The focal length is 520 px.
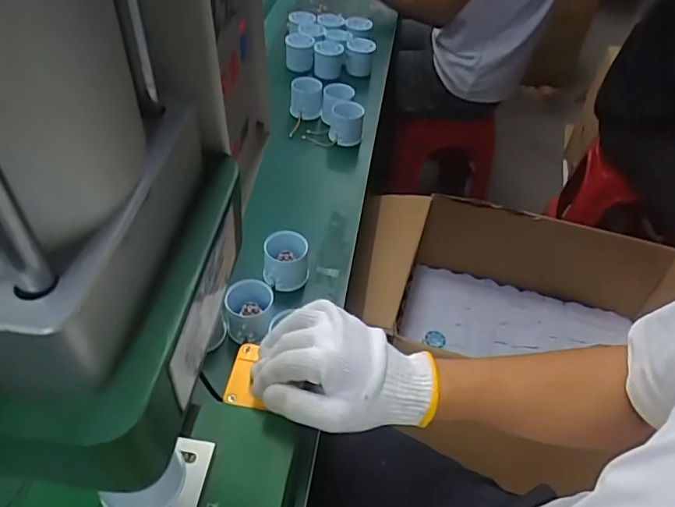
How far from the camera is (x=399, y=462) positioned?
25.51 inches

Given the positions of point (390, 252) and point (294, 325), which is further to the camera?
point (390, 252)

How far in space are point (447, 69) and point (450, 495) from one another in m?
1.324

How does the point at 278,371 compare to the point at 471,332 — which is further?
the point at 471,332

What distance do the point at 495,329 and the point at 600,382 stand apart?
0.872 meters

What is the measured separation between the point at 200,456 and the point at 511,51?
4.684 ft

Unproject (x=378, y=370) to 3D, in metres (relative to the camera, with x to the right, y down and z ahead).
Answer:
(0.034, 0.097, 0.428)

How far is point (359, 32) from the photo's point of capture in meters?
1.122

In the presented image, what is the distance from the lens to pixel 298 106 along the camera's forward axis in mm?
909

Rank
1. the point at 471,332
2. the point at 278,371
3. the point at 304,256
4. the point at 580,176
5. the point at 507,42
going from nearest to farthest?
the point at 278,371
the point at 304,256
the point at 471,332
the point at 507,42
the point at 580,176

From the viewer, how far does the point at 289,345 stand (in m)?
0.439

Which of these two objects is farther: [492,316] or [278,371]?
[492,316]

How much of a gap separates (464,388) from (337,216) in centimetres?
35.0

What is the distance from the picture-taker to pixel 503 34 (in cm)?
145.8

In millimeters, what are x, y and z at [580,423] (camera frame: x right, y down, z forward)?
(213, 149, 452)

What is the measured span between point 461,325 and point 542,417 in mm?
850

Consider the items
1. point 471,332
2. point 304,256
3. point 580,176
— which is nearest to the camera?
point 304,256

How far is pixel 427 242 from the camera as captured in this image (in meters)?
1.365

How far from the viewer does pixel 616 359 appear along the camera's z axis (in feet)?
1.551

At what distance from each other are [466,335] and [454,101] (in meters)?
0.735

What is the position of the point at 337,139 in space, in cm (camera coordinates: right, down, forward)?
(0.1, -19.3, 87.1)

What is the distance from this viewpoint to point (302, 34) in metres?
1.054

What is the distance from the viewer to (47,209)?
14.0cm
